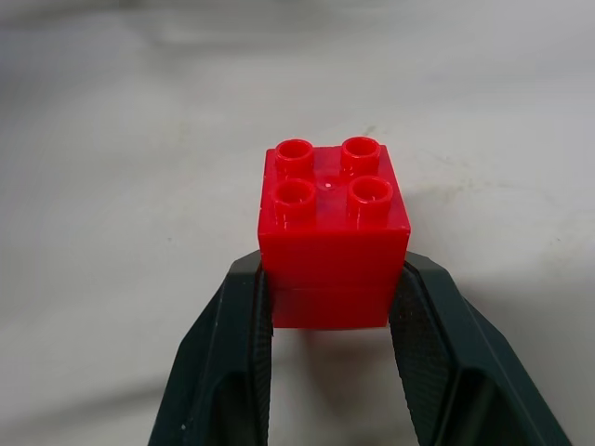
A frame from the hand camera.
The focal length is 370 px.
Looking at the spot at pixel (318, 305) and the spot at pixel (218, 345), what sits nearer the lens is the spot at pixel (218, 345).
The range from the camera to the spot at pixel (547, 343) is 3.6 inches.
The spot at pixel (169, 386) lies at roughly 2.3 inches from the camera.
Comparing the spot at pixel (89, 409) and the spot at pixel (357, 211), the smaller distance from the camera belongs to the spot at pixel (357, 211).
The camera depth at the spot at pixel (338, 299) is 3.3 inches.
Straight-line distance, the spot at pixel (357, 211) to the spot at pixel (547, 343): 2.5 inches.
The estimated distance from the spot at pixel (318, 305) to the spot at pixel (89, 409) is 2.6 inches.
